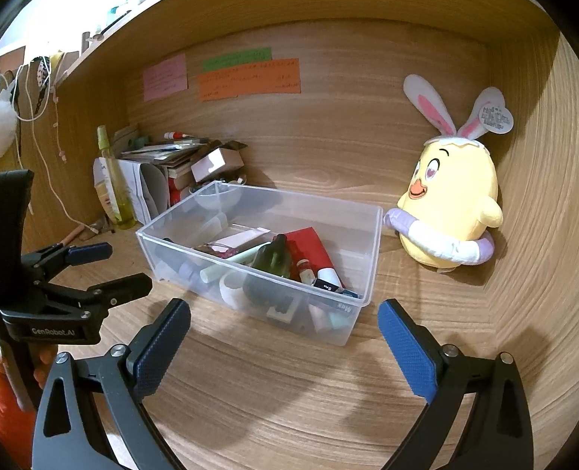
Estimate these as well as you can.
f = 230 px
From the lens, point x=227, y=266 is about 192 mm away.
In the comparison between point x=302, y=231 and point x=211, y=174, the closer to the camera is point x=302, y=231.
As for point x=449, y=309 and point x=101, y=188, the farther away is point x=101, y=188.
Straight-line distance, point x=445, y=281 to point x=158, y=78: 672 mm.
